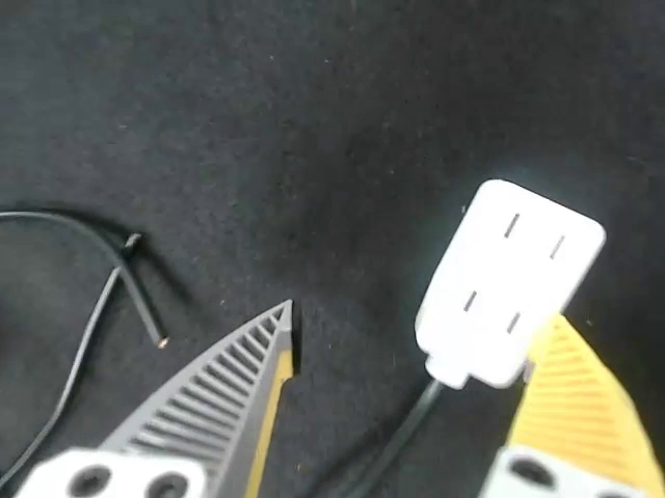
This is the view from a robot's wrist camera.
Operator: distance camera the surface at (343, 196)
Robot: I'd say 145 millimeters.
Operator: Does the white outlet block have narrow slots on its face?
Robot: Yes, it does
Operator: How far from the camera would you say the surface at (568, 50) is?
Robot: Maybe 134 millimeters.
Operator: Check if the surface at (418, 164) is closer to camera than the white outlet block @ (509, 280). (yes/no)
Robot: No.
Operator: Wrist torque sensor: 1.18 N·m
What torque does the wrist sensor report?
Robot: 1.18 N·m
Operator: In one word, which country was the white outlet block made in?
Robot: Unknown
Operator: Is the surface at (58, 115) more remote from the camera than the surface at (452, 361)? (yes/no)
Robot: Yes.
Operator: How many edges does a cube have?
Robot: Twelve edges
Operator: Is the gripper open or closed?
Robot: The gripper is open, with its two fingers spread apart.
